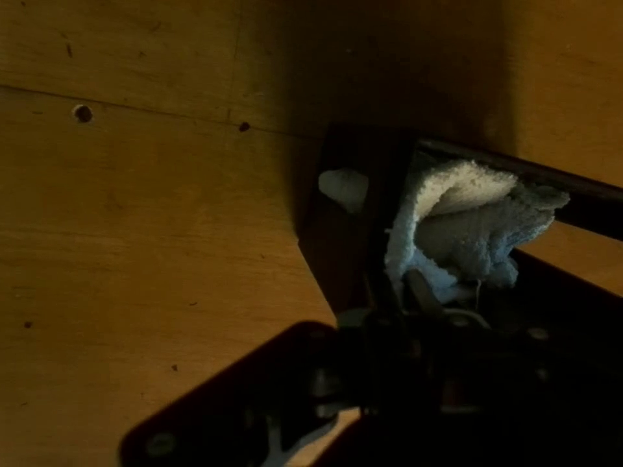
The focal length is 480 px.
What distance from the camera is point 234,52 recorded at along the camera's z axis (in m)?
0.273

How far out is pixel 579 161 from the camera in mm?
326

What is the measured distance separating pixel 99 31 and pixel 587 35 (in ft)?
0.966

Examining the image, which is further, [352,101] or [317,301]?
[317,301]

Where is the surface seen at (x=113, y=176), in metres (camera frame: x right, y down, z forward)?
(-0.116, -0.033, 0.279)

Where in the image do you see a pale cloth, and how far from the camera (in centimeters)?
[468,240], 22.8 centimeters

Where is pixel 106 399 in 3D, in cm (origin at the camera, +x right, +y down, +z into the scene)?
(-13.5, 11.0, 31.3)

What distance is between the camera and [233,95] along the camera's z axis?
27.9 cm

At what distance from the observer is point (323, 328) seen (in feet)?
0.403

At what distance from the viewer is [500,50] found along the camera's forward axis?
0.976ft

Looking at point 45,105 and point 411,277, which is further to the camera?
point 45,105

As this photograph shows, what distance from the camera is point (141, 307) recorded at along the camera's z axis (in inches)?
11.87

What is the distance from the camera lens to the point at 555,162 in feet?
1.057

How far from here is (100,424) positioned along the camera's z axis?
12.46 inches

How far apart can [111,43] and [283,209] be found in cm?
13.4

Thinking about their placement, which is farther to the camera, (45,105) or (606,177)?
(606,177)

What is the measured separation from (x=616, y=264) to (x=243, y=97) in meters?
0.292

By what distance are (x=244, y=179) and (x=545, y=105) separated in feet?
0.659
